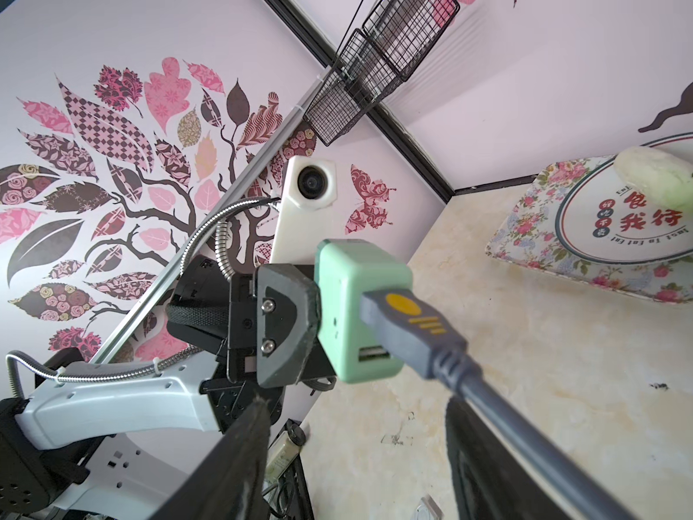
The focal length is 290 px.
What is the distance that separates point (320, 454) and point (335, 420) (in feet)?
0.21

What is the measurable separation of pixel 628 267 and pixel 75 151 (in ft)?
3.21

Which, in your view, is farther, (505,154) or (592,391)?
(505,154)

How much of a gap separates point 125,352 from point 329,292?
0.74m

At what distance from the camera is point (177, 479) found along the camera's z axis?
0.39 meters

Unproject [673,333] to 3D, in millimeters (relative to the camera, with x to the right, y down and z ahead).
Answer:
(320, 67, 274)

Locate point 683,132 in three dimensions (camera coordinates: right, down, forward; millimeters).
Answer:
(465, -164, 378)

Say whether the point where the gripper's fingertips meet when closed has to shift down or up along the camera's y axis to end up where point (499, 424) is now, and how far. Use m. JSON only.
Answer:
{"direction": "up", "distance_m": 0.019}

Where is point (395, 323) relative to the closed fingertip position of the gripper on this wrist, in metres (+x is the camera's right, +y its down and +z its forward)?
(0.009, -0.032, -0.021)

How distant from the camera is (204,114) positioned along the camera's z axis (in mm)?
682

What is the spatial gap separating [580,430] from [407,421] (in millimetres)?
244

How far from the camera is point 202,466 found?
0.07 m

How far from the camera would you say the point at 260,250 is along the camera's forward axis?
0.73 metres

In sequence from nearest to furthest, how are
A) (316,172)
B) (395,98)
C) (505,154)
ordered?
(316,172) < (505,154) < (395,98)

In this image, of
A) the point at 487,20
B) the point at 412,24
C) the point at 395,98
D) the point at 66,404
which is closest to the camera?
the point at 66,404

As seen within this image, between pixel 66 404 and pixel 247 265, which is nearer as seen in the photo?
pixel 66 404

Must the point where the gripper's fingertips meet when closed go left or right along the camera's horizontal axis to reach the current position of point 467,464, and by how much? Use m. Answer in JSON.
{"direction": "right", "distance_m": 0.029}

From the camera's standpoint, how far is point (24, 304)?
0.62 metres

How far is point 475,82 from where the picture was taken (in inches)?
21.26

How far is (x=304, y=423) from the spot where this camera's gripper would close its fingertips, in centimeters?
70.8

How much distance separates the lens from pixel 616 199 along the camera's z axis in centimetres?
39.1

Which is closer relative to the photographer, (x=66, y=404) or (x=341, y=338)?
(x=341, y=338)

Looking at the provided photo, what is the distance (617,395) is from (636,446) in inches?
1.69

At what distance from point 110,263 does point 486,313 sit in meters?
0.77

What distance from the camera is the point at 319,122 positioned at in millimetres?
729

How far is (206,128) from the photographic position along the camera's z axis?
2.248 ft

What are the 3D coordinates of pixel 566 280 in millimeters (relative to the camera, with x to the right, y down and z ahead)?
(308, 26, 394)
